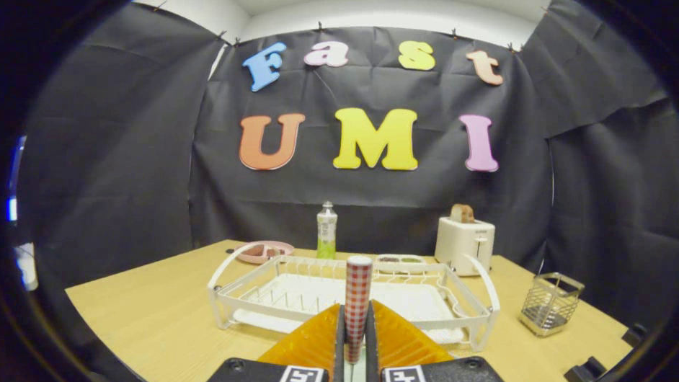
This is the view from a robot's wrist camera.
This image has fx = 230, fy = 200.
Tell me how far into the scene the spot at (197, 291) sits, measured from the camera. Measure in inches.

14.9 in

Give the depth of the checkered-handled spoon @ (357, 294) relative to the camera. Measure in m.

0.107 m

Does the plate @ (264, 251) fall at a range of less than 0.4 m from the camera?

no

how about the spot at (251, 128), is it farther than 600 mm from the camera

yes

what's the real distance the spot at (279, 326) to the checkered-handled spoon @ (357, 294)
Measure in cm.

25.2 cm

